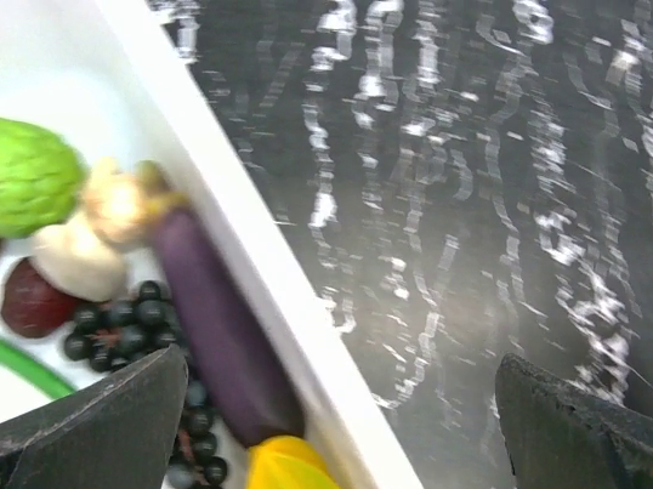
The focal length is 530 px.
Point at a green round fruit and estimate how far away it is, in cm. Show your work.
Location: (20, 172)
Endpoints: (5, 238), (28, 124)
Size in pixels = √((28 − 5)² + (238 − 124)²) = 116 px
True size ≈ 6.9 cm
Depth = focal length × true size ÷ size in pixels = 530 × 6.9 ÷ 116 = 31.5 cm
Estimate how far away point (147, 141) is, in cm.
36.8
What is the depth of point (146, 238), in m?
0.35
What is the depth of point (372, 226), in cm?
39.3
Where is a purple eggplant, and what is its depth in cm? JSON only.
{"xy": [245, 379], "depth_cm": 31.9}
